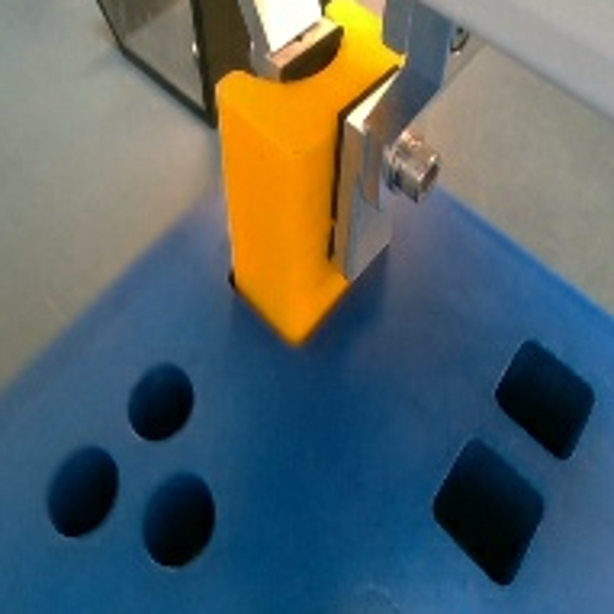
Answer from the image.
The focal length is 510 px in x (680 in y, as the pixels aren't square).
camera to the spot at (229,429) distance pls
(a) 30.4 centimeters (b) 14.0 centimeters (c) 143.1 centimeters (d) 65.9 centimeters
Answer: b
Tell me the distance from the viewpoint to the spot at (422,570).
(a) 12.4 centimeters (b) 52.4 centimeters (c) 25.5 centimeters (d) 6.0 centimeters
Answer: a
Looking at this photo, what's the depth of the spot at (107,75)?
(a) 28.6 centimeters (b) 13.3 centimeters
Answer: a
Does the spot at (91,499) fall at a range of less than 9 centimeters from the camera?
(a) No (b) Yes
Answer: a
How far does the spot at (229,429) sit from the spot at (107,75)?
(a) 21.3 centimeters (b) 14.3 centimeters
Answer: a
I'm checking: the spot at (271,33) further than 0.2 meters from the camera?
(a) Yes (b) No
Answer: b
